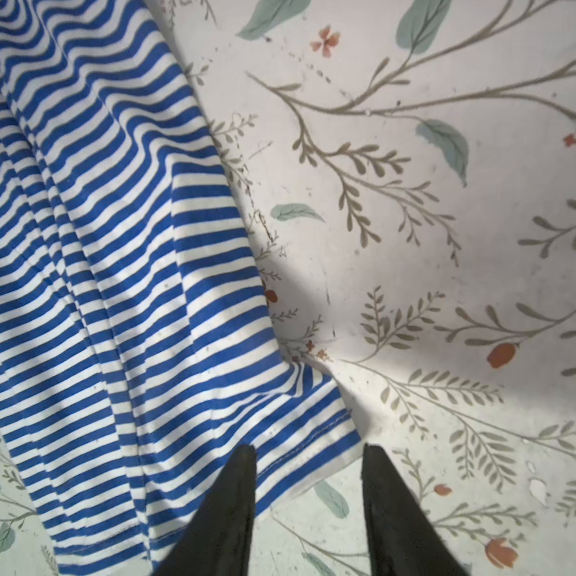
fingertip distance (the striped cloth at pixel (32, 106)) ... 20 cm
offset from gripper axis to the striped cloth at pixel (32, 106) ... 14 cm to the left / 9 cm up
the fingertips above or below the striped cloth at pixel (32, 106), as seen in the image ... below
